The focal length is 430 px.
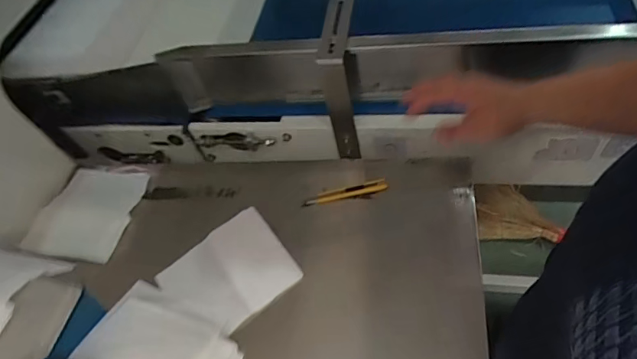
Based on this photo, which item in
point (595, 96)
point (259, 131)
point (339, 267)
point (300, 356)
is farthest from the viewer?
point (259, 131)

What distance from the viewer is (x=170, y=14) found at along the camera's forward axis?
1182mm

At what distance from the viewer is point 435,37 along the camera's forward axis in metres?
0.60

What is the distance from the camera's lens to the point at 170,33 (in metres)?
1.26

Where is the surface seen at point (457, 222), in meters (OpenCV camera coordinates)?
(0.205, 0.063, 0.618)

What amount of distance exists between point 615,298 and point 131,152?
0.88m

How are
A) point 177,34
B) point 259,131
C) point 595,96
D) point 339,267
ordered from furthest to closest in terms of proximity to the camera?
point 177,34 > point 259,131 > point 339,267 > point 595,96

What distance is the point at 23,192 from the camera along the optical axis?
818 mm

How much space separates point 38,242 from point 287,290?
41.2 cm

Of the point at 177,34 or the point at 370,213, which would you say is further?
the point at 177,34

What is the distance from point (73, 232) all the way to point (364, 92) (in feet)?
1.71

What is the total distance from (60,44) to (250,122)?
0.62 m

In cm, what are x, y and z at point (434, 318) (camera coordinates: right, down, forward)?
(15.4, 18.3, 55.3)

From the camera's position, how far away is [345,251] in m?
0.62

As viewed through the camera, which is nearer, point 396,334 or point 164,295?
point 396,334

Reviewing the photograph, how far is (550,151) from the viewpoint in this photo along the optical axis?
706 millimetres

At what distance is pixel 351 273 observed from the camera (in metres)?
0.60

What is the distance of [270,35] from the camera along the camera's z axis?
143.7cm

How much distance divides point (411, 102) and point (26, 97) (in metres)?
0.73

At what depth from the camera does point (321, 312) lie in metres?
0.57

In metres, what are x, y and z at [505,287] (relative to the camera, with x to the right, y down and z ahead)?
(0.515, 0.296, 1.141)

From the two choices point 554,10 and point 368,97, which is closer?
point 368,97

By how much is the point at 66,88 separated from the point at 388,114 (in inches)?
23.95
